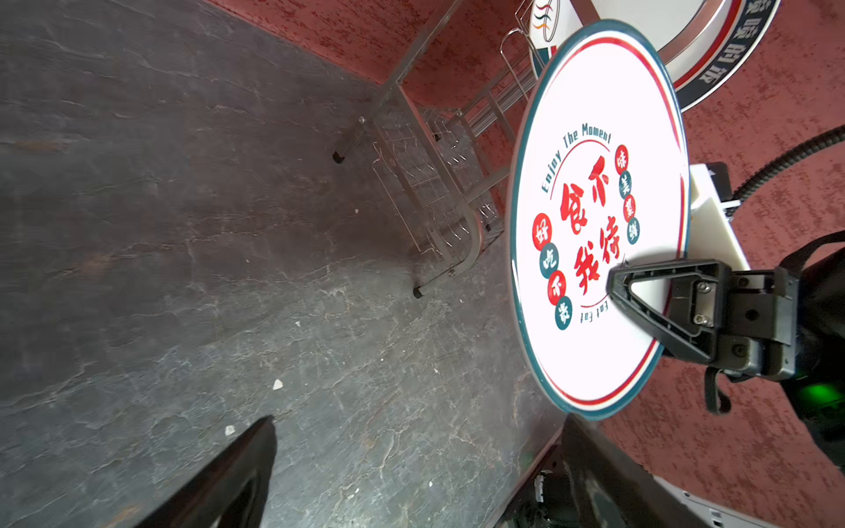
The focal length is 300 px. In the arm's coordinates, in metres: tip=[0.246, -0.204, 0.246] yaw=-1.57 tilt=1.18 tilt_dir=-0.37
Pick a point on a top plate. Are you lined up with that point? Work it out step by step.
Top plate: pixel (600, 182)
Where the gripper would land if it went straight down: (232, 452)
Offset right in the picture ≈ 0.092 m
Offset up in the picture ≈ 0.123 m
Picture right, in the arm's axes = (cos(yaw), sin(yaw)) = (cos(-1.57), sin(-1.57)) = (0.001, -1.000)
Picture up, in the arm's axes = (-sin(yaw), cos(yaw)) = (1.000, 0.001)
Move = offset right × picture right + offset up × picture up = 0.092 × (0.001, -1.000) + 0.123 × (1.000, 0.001) = (0.123, -0.092) m
New position = tip + move = (0.246, -0.204) + (0.123, -0.092) = (0.369, -0.296) m
Distance to move = √(0.123² + (-0.092)²) = 0.154 m
Lined up (within 0.02 m)? 0.154 ≥ 0.02, so no
